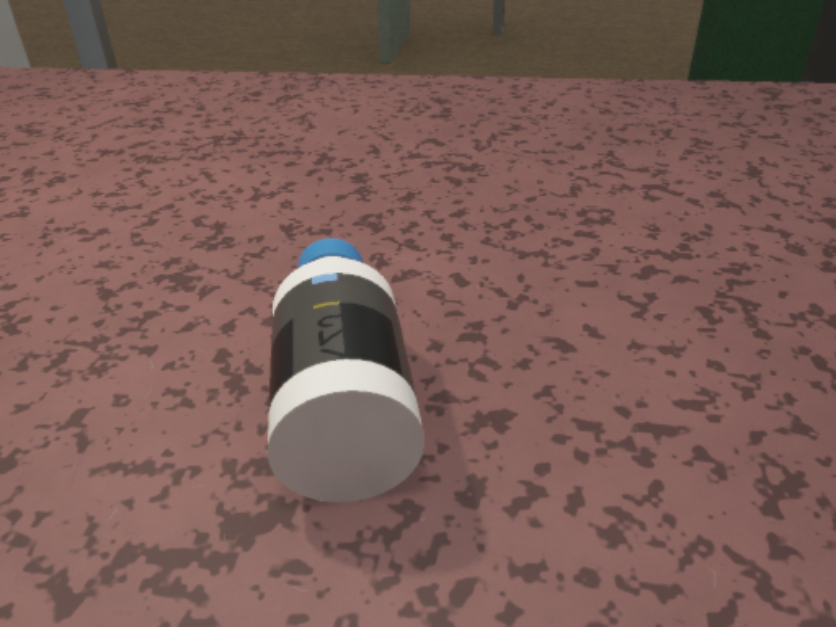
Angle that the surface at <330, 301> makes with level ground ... 2°
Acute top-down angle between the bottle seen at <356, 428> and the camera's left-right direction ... 81°
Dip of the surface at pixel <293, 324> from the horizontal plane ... 36°
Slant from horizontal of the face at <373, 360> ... 27°
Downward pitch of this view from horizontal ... 35°
